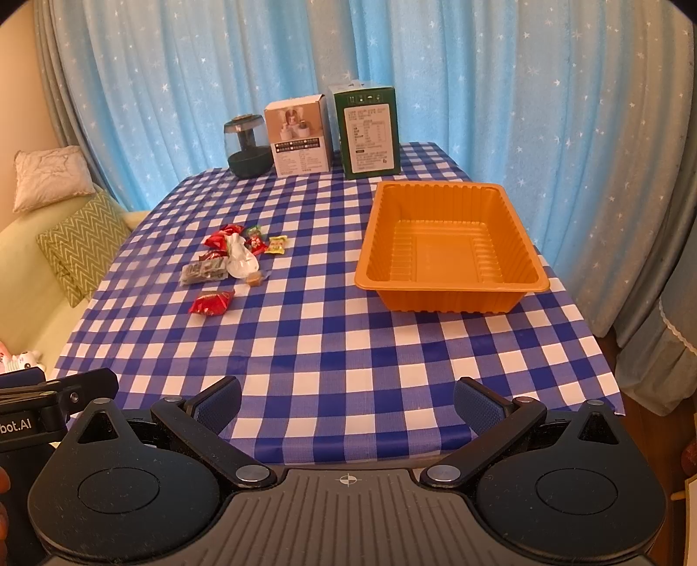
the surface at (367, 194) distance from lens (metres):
0.63
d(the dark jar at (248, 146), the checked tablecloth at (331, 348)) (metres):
0.66
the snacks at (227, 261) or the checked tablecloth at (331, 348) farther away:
snacks
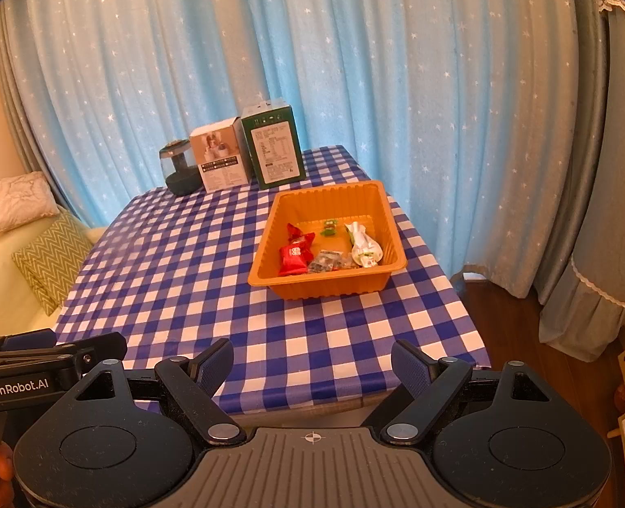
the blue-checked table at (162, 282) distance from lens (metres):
0.56
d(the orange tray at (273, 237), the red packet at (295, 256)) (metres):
0.06
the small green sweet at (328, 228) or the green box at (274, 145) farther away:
green box
